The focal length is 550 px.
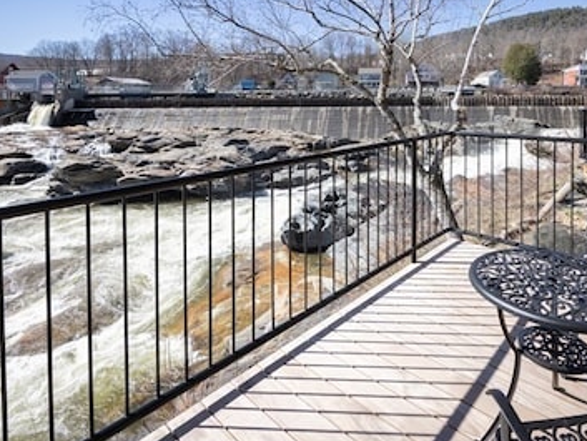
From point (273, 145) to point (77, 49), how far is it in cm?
3659

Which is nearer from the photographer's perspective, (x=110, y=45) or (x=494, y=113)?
(x=110, y=45)

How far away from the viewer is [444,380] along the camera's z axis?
2.44 m

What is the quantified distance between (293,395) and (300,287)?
5703 millimetres

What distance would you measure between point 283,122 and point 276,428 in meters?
22.3

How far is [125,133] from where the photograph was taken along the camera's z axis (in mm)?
25139

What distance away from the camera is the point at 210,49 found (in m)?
8.05

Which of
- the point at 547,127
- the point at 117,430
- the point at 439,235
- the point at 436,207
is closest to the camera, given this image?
the point at 117,430

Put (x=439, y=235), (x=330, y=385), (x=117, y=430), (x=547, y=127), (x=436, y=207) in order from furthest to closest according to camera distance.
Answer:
(x=547, y=127)
(x=436, y=207)
(x=439, y=235)
(x=330, y=385)
(x=117, y=430)

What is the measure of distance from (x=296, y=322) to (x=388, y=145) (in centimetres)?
150

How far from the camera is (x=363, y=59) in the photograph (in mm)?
8870

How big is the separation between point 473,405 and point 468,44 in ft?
24.3

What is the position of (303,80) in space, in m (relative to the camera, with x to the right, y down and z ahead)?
(0.20, -2.51, 9.71)

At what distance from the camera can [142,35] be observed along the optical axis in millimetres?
7838

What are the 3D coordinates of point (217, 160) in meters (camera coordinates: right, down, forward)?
(-2.39, -1.93, 17.62)

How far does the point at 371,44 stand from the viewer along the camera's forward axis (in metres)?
8.41

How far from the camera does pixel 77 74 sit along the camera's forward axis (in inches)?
1595

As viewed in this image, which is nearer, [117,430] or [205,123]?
[117,430]

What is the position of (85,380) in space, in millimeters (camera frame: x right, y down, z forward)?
(-2310, 1785, 6423)

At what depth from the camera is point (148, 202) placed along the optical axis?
55.5ft

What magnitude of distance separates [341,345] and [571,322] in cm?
145

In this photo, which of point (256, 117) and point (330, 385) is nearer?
point (330, 385)

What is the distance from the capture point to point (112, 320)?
826 cm
